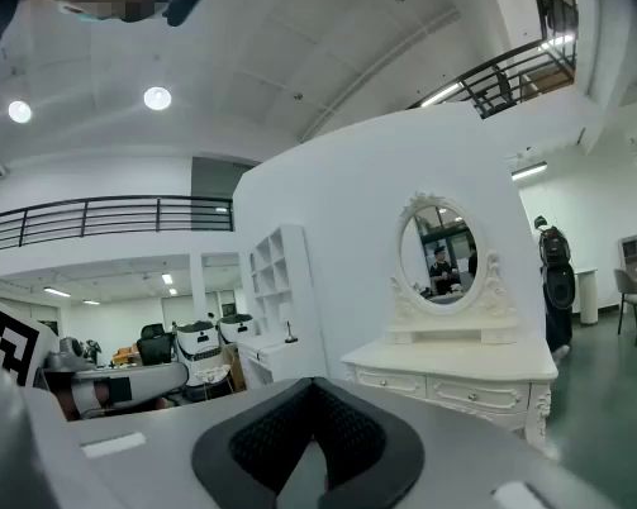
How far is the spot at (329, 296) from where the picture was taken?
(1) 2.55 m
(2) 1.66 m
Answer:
(2)
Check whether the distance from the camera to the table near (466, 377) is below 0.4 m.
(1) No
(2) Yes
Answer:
(1)
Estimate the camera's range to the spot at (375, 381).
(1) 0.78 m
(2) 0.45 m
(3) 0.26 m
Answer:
(1)
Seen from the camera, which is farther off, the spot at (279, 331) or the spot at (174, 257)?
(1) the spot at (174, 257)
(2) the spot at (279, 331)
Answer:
(1)
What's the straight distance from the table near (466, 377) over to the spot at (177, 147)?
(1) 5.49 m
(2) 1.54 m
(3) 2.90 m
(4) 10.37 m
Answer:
(1)
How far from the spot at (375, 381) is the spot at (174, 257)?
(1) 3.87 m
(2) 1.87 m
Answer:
(1)
